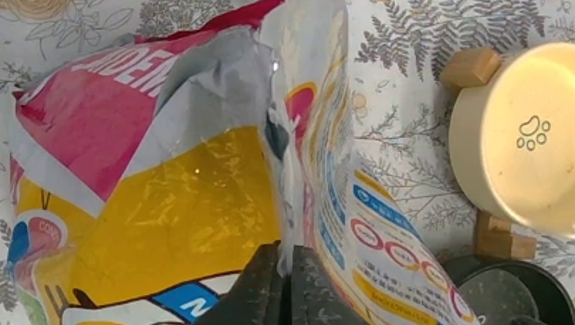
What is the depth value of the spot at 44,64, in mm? 361 millimeters
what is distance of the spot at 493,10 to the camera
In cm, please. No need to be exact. 45 centimeters
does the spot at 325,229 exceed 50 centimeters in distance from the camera No
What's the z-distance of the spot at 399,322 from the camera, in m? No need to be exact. 0.23 meters
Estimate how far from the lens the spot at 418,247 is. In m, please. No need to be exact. 0.28 meters
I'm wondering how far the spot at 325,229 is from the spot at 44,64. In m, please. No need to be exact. 0.22 meters
